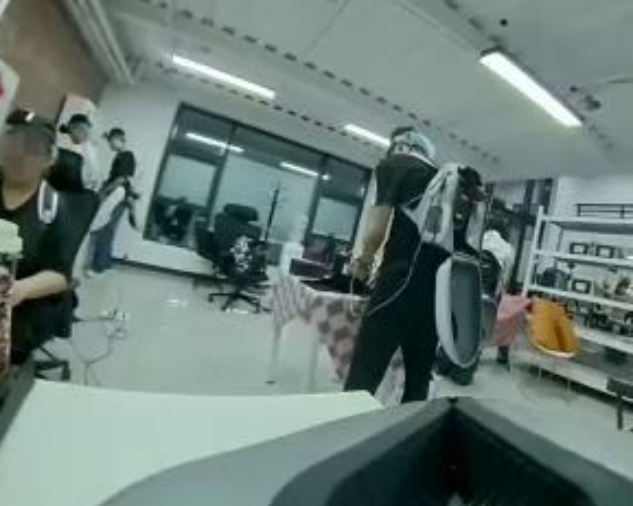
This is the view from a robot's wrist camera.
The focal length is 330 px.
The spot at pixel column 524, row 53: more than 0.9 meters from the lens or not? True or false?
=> true
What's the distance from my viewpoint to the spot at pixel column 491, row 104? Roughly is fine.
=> approx. 3.0 meters
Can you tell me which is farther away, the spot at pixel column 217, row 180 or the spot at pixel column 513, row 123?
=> the spot at pixel column 217, row 180
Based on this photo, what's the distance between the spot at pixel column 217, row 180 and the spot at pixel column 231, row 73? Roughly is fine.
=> approx. 1.5 meters
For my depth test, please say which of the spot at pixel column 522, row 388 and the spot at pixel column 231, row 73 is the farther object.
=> the spot at pixel column 231, row 73
